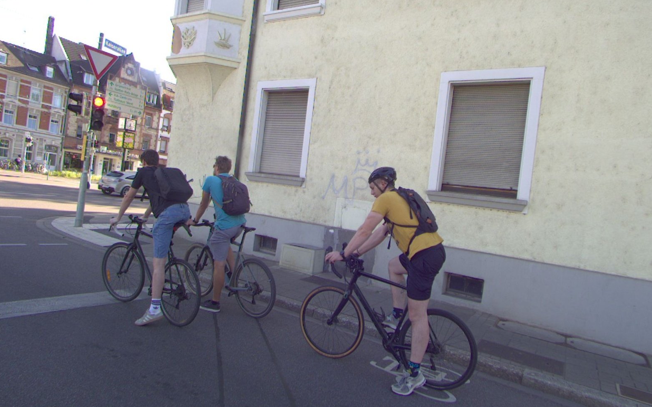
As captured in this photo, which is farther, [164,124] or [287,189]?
[164,124]

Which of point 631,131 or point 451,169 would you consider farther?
point 451,169

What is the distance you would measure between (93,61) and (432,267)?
9977mm

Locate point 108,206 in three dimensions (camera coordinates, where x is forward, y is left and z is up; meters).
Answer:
(17.23, 9.04, -0.10)

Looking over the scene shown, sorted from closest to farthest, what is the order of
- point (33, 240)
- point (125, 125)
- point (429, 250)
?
1. point (429, 250)
2. point (33, 240)
3. point (125, 125)

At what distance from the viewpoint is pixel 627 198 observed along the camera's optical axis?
5.45 m

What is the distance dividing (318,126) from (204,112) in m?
3.27

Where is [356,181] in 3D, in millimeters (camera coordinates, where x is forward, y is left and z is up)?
(7551, -552, 380)

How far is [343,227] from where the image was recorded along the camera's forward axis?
25.2ft

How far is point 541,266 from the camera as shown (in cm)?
587

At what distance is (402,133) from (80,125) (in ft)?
200

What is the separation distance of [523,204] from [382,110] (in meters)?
2.80

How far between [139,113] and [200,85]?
2503 millimetres

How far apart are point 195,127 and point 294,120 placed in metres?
2.82

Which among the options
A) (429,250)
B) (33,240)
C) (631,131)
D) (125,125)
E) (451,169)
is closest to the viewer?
(429,250)

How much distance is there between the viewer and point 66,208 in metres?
14.3

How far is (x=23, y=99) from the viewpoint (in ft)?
166

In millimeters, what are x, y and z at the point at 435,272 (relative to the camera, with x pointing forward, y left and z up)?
(3493, -928, -559)

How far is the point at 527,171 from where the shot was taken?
6059 mm

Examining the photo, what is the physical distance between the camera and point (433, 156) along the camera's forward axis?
22.3 ft

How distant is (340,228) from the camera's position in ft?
25.2

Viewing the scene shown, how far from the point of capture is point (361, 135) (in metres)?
7.52

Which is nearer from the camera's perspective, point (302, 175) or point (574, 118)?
point (574, 118)
